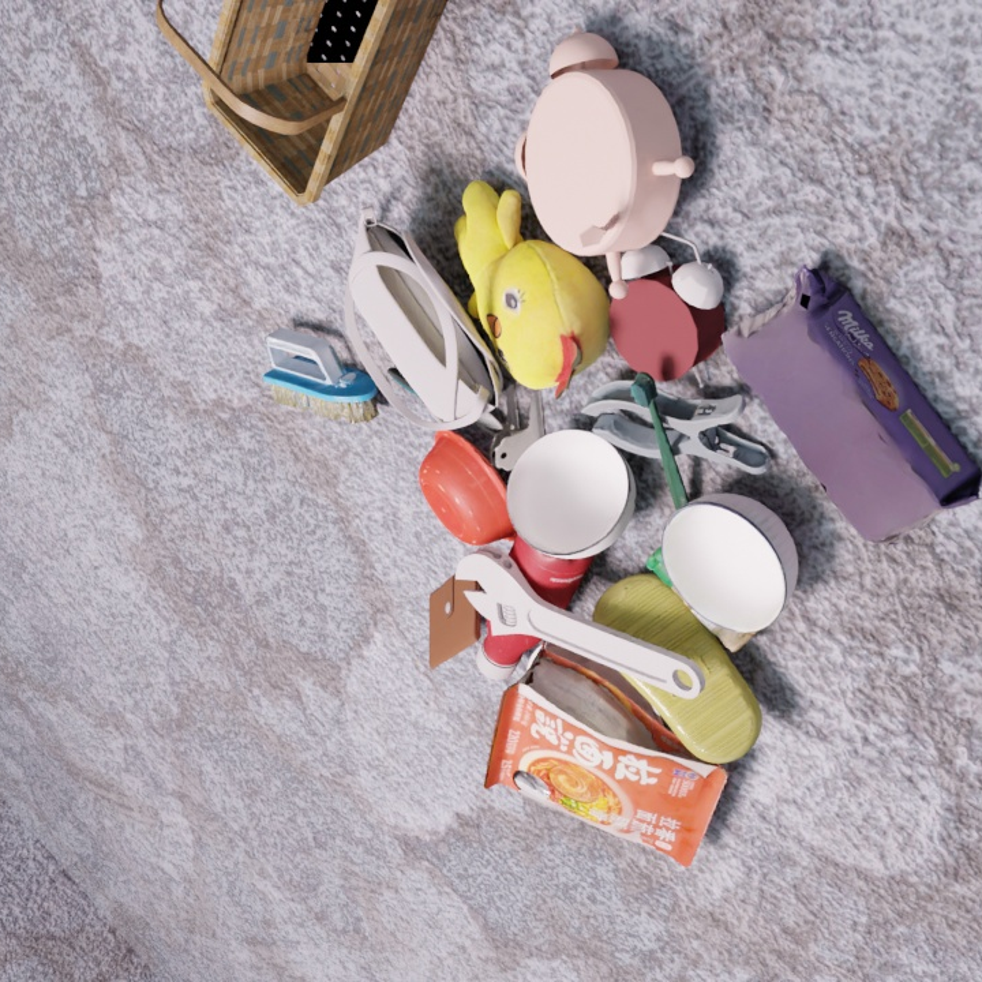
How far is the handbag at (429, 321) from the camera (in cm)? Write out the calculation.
Opposite edges: (360, 218), (494, 409)
True size parallel to the image plane ≈ 19.8 cm
Apparent size = √((494 − 360)² + (409 − 218)²) = 233 px
Focal length ≈ 1250 px
Depth = focal length × true size / apparent size = 1250 × 19.8 / 233 = 106.2 cm
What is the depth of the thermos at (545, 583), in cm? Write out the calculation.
Opposite edges: (536, 549), (496, 679)
True size parallel to the image plane ≈ 13.2 cm
Apparent size = √((536 − 496)² + (679 − 549)²) = 136 px
Depth = focal length × true size / apparent size = 1250 × 13.2 / 136 = 121.3 cm
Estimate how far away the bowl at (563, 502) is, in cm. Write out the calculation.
Opposite edges: (506, 494), (636, 494)
True size parallel to the image plane ≈ 11.4 cm
Apparent size = 636 − 506 = 130 px
Depth = focal length × true size / apparent size = 1250 × 11.4 / 130 = 109.6 cm
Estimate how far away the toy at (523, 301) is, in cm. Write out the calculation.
Opposite edges: (462, 197), (604, 351)
True size parallel to the image plane ≈ 17.2 cm
Apparent size = √((604 − 462)² + (351 − 197)²) = 209 px
Depth = focal length × true size / apparent size = 1250 × 17.2 / 209 = 102.9 cm
